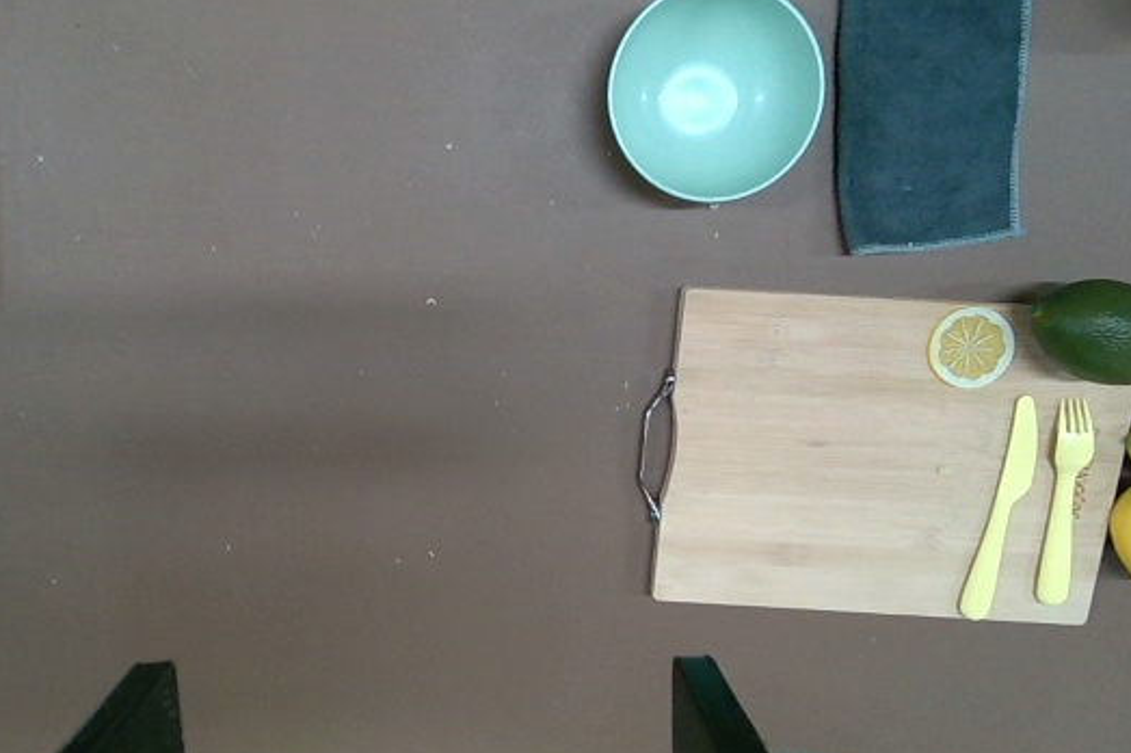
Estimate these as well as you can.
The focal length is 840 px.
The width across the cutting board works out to 0.324 metres.
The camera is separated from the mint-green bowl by 0.554 metres.
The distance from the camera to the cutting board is 0.610 metres.
